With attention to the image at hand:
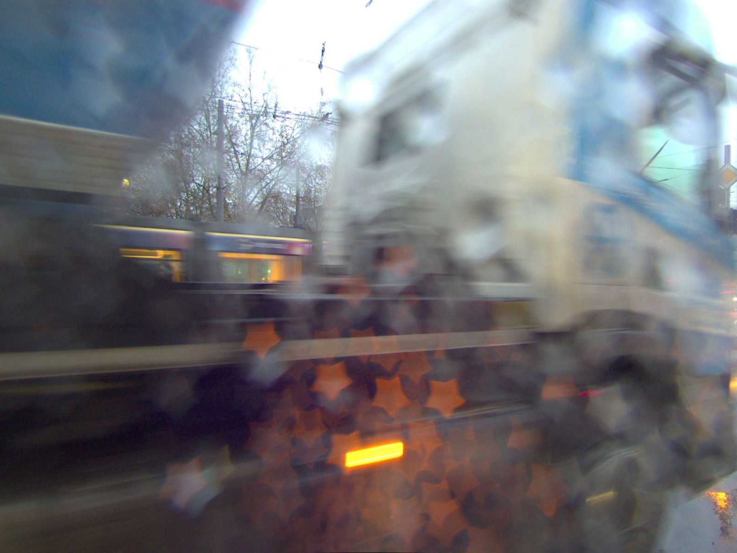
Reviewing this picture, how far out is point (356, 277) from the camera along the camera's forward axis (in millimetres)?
2336

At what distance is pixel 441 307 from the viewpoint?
2109 mm

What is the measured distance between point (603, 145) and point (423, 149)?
2.63 ft

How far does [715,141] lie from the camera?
2.43 meters

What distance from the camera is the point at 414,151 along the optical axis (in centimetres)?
214

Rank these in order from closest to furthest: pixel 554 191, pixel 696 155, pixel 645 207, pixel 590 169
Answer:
pixel 554 191
pixel 590 169
pixel 645 207
pixel 696 155

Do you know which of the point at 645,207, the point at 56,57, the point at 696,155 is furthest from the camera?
the point at 696,155

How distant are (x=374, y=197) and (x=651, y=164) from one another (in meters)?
1.31

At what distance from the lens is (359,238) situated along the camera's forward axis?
2360mm

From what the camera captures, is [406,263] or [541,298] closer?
[541,298]

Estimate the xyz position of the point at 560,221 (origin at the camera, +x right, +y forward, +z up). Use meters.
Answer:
(0.73, 1.72, 0.20)

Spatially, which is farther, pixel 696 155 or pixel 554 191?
pixel 696 155

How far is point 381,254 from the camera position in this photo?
238cm

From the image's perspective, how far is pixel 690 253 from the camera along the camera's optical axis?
2401mm

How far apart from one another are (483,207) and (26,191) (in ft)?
5.40

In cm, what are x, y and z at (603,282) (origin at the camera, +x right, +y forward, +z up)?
(103, 198, -3)

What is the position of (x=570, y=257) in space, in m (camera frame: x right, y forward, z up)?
(0.82, 1.82, 0.07)

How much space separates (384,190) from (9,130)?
1.50 metres

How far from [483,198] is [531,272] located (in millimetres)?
308

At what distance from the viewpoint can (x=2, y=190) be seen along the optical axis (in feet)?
4.85

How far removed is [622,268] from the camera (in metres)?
2.04

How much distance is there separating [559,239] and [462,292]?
0.43 meters

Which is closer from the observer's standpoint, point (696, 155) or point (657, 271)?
point (657, 271)
